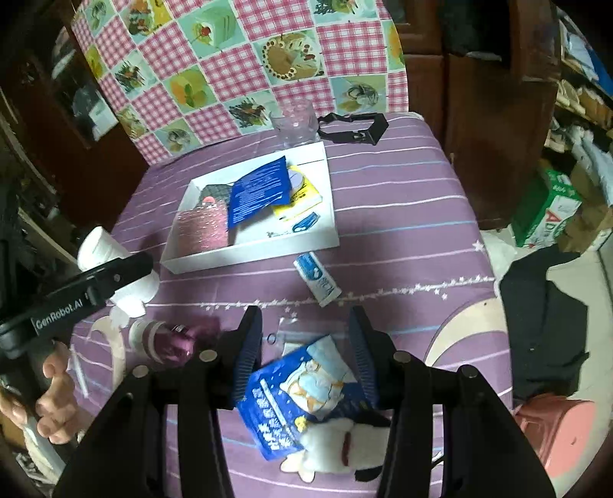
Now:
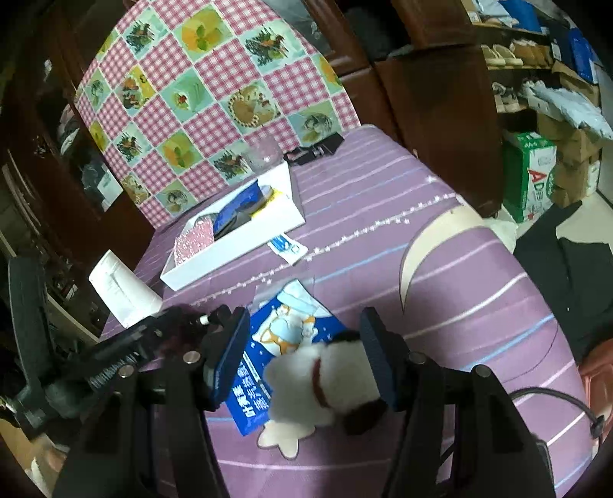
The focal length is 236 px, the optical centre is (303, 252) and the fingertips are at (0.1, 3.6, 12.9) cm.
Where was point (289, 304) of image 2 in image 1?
[320, 362]
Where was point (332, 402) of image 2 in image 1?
[354, 465]
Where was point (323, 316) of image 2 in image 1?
[350, 382]
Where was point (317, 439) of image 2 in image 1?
[333, 476]
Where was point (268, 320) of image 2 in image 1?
[297, 372]
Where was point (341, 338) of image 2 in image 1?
[368, 419]
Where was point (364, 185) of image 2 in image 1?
[409, 218]
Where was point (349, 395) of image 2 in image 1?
[370, 463]
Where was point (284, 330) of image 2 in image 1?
[312, 387]
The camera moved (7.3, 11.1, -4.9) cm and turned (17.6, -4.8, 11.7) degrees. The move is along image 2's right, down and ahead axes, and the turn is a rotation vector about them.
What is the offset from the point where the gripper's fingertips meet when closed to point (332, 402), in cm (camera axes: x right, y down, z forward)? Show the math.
Same point in image 1: (354, 465)
Lens distortion: too large to triangulate
Depth by eye ≈ 12.8 cm
Right of the camera ≈ 1.9 cm
Down from the camera ≈ 9.6 cm
Offset = (right, down, depth) - fingertips = (1.9, 9.6, 12.8) - (0.1, 3.6, 12.9) = (1.8, 6.0, -0.1) cm
Would closing now pinch that exact spot? no
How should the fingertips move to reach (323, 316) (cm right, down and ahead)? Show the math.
Same point in image 1: (350, 382)
Lens distortion: too large to triangulate
Depth by eye ≈ 19.6 cm
Right of the camera = (x - centre x) · depth / focal length = (323 - 303) · 19.6 / 236 = 1.7 cm
Down from the camera = (y - centre y) · depth / focal length = (316 - 252) · 19.6 / 236 = 5.3 cm
Offset = (right, down, depth) - fingertips = (1.7, 5.3, 19.6) - (0.1, 3.6, 12.9) = (1.6, 1.7, 6.7) cm
Would closing now pinch that exact spot? no
